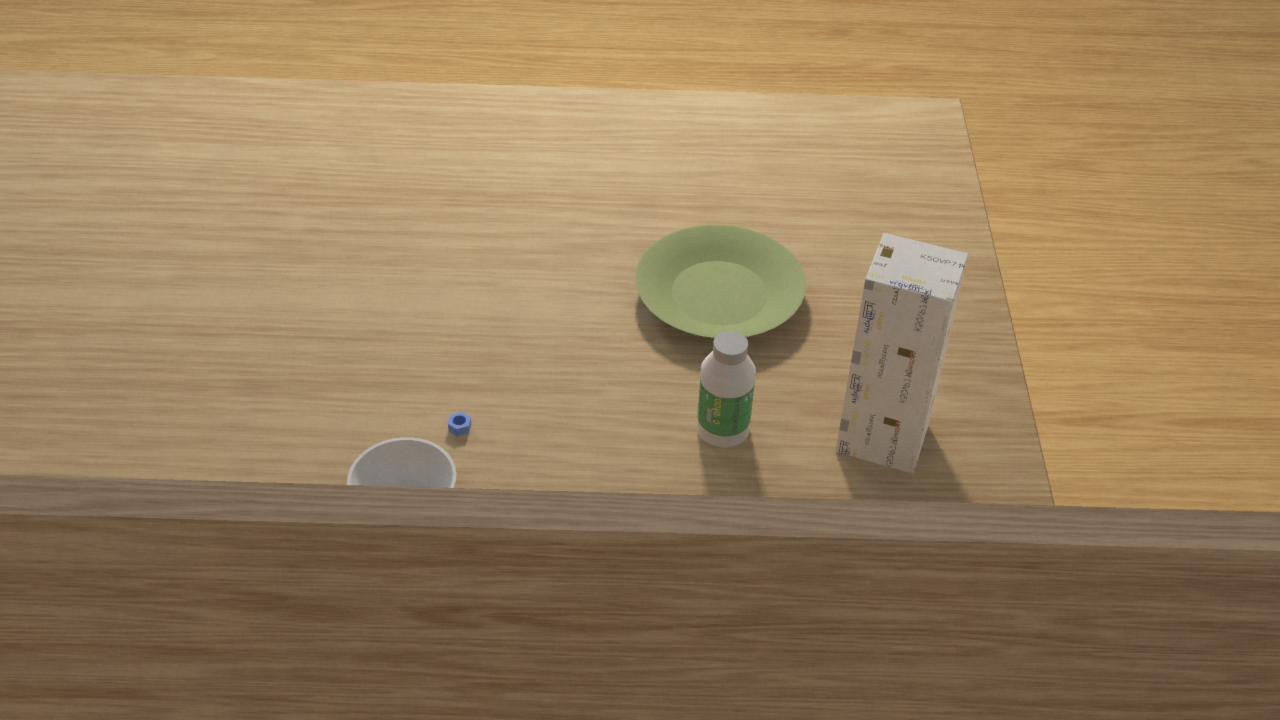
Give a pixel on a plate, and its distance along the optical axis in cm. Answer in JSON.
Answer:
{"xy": [720, 280], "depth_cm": 150.9}

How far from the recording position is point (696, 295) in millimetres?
1493

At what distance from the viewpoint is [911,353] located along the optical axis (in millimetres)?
1239

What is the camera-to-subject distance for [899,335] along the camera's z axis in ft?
4.038

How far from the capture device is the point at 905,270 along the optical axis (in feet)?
3.979

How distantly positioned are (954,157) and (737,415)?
0.519 meters

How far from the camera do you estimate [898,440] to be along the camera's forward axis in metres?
1.313

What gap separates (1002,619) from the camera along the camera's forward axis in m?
0.623

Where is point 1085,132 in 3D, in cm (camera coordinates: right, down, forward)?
(83.3, -42.5, 277.3)

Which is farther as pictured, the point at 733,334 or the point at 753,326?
the point at 753,326

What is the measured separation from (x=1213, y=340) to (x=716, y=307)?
123.2 cm

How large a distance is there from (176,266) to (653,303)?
0.490m

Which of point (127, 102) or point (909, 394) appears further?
point (127, 102)

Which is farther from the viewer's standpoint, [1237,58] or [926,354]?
[1237,58]

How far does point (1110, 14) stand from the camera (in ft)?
10.071

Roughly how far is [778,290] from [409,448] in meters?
0.416

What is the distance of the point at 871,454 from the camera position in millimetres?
1337

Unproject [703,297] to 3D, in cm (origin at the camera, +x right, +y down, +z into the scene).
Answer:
(6.4, -6.3, 149.1)

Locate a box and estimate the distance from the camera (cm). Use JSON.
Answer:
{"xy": [899, 350], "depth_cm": 124.2}
